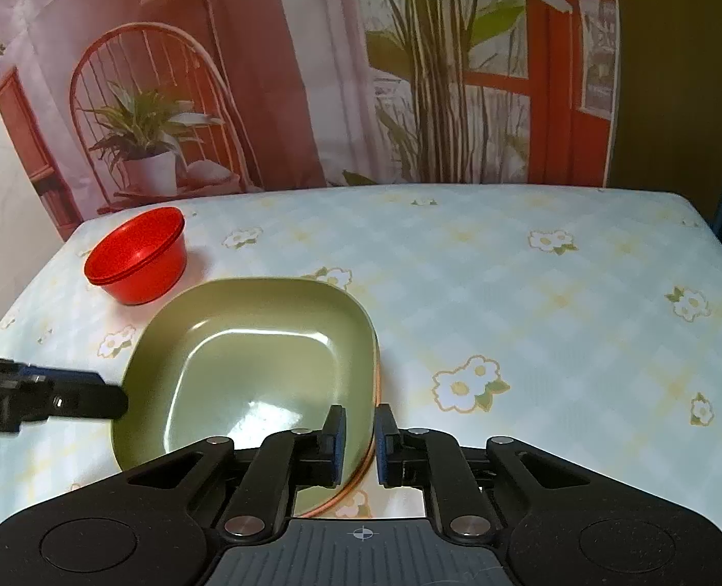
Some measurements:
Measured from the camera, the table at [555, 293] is 10.6 inches away.
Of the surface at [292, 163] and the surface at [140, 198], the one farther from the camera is the surface at [140, 198].
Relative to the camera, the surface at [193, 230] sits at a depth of 17.7 inches.
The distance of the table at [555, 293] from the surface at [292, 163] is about 17.1 inches.
